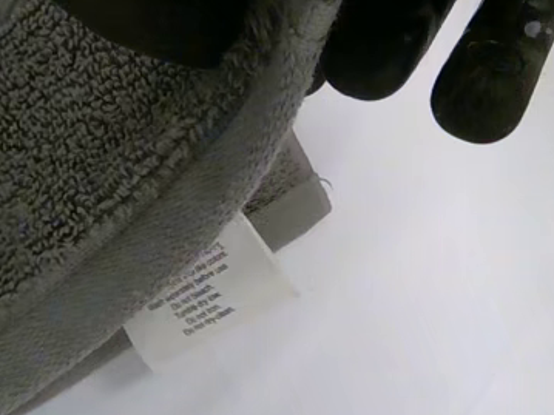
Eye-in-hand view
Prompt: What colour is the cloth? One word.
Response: Grey

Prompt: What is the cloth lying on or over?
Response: A white surface

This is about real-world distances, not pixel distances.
Prompt: how far between the spot at pixel (528, 269) and the spot at pixel (381, 378)
Response: 6.0in

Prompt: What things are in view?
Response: A terry cloth item with a printed care label, black gripper fingers, and a plain surface are in view.

Prompt: Length of the straight line joining the table located at (417, 367) and the spot at pixel (456, 403)?
Response: 1.2in

